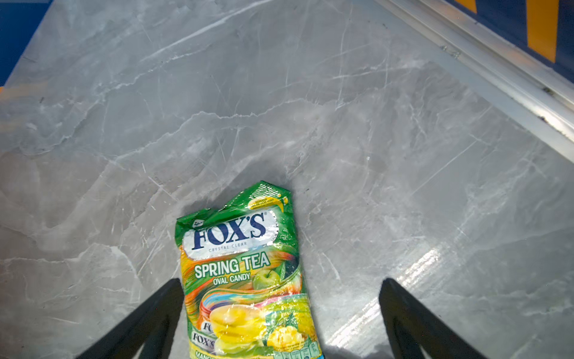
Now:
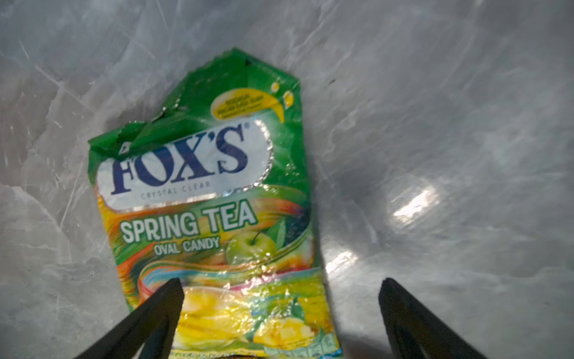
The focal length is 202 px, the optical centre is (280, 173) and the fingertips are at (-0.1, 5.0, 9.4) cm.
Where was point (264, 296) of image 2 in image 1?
[273, 310]
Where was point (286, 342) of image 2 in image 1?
[287, 344]
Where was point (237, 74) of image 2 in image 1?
[261, 190]
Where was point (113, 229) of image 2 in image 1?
[188, 270]
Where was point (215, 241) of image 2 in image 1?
[247, 275]
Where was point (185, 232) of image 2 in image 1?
[231, 270]
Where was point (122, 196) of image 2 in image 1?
[198, 250]
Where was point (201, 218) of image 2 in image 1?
[241, 262]
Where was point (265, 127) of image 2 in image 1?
[274, 214]
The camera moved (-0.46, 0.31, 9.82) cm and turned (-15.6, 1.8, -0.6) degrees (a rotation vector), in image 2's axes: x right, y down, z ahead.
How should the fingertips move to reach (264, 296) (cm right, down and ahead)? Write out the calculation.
In image 1: (273, 310)
Lens distortion: small, but non-square pixels can throw off triangulation
Depth ≈ 10.1 cm
Right of the camera ≈ -0.8 cm
Down from the camera ≈ 5.7 cm
From the fingertips = (right, down, depth) − fingertips = (-0.8, 5.7, 10.1) − (-0.1, 5.0, 9.4) = (-0.7, 0.7, 0.7) cm
Between the fingers? yes
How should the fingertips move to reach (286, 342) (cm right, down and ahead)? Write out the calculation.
In image 1: (287, 344)
Lens distortion: small
Without the rotation = (287, 344) rotated by (15.6, -1.8, 0.6) degrees = (279, 266)
Shift in y = 266 − 342 = -76 px
Pixels from centre = 266 − 173 = 93 px
Depth = (focal length × move down − pixels from centre × move ahead) ÷ shift = (202 × 0.31 − 93 × 9.82) ÷ (-76) = (62.62 − 913.26) ÷ (-76) = -850.64 ÷ (-76) = 11.2 cm
Right of the camera ≈ 0.4 cm
Down from the camera ≈ 8.7 cm
From the fingertips = (right, down, depth) − fingertips = (0.4, 8.7, 11.2) − (-0.1, 5.0, 9.4) = (0.5, 3.7, 1.8) cm
Between the fingers? no
